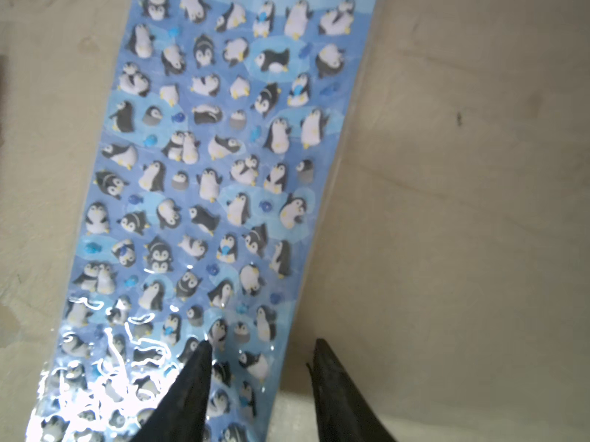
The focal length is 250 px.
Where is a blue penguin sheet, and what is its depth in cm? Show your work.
Position in the image: (210, 171)
Edge pixels: (88, 192), (310, 246)
Apparent span = √((310 - 88)² + (246 - 192)²) = 228 px
True span ≈ 9.7 cm
Distance from the camera = focal length · true span / apparent span = 250 · 9.7 / 228 = 10.6 cm
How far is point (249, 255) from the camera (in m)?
0.098
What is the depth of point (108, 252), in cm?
10.6
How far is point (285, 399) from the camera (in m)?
0.103
